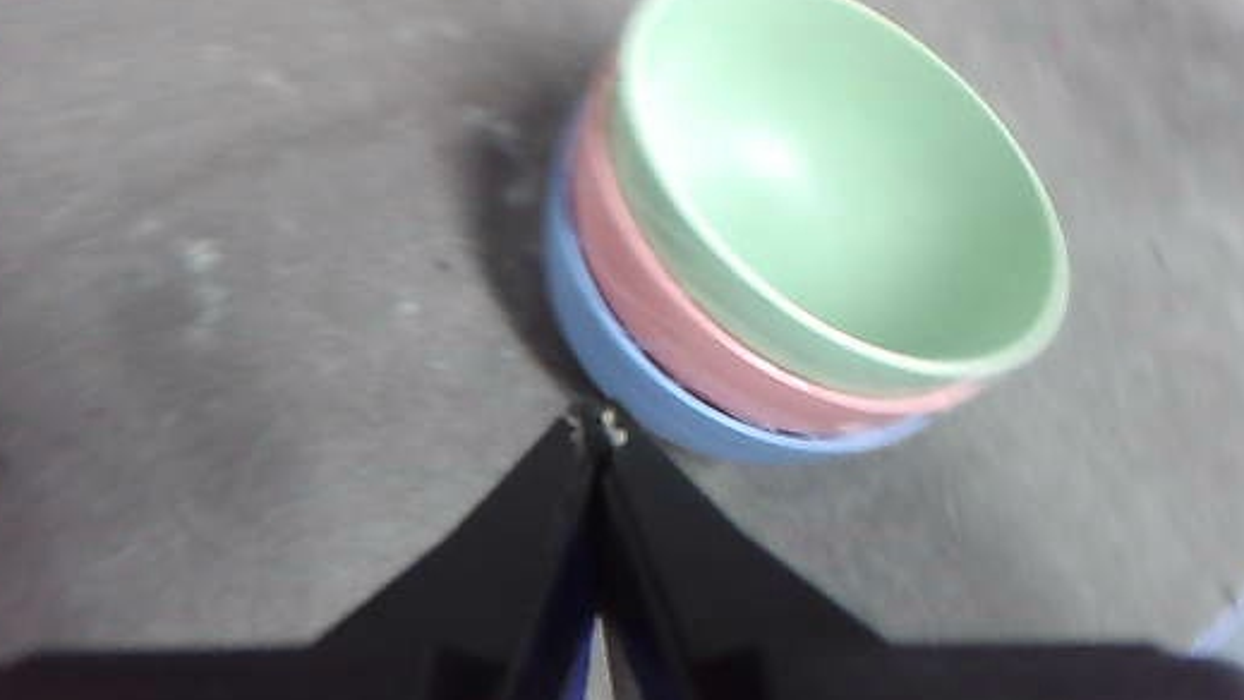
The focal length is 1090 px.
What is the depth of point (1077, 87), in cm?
57.9
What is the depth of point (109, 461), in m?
0.317
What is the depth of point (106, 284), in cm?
34.5
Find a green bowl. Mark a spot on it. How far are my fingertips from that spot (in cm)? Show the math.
Where the fingertips would meet: pixel (604, 479), depth ≈ 12.3 cm
Green bowl: pixel (825, 185), depth ≈ 41.0 cm
Forward = object depth − fingertip depth = 41.0 − 12.3 = 28.7 cm
Right of the fingertips ≈ 8.6 cm
Down from the fingertips ≈ -4.2 cm
Distance = √(forward² + right² + down²) = √(28.7² + 8.6² + (-4.2)²) = 30.3 cm
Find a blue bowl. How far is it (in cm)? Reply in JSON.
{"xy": [617, 365], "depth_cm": 32.3}
